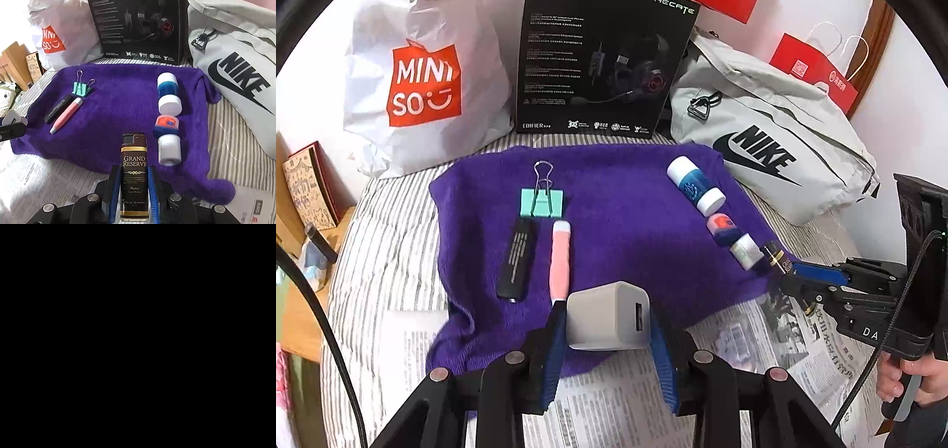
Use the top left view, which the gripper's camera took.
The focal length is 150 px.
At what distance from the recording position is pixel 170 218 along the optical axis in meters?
0.06

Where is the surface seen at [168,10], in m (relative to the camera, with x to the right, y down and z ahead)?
(0.062, -0.208, 0.239)

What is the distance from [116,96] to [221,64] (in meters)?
0.20

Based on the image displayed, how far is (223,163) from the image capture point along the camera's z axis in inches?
6.89

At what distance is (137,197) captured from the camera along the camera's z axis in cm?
10.0

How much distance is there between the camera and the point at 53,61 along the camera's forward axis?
37.0 centimetres

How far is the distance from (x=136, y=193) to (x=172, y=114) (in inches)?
5.85

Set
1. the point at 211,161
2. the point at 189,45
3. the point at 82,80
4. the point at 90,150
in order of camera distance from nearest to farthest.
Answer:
the point at 211,161 → the point at 90,150 → the point at 189,45 → the point at 82,80

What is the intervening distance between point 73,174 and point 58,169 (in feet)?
0.11

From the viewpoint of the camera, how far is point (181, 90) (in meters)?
0.26

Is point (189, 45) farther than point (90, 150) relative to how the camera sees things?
Yes

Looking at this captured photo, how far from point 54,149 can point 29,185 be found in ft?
0.33

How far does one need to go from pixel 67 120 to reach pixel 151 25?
0.868 feet

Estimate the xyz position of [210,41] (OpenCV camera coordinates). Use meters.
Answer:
(0.138, -0.140, 0.232)

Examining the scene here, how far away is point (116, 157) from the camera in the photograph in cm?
19.8

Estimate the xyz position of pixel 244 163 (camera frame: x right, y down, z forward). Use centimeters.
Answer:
(16.3, 7.0, 16.8)

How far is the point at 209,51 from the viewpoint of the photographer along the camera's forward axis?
23.7cm

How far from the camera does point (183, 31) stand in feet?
0.91

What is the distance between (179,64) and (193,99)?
0.447 ft

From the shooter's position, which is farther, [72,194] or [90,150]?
[90,150]

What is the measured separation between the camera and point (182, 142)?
200 mm

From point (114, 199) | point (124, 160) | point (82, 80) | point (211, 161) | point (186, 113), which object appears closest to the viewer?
point (114, 199)

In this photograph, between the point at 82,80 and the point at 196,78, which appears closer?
the point at 196,78
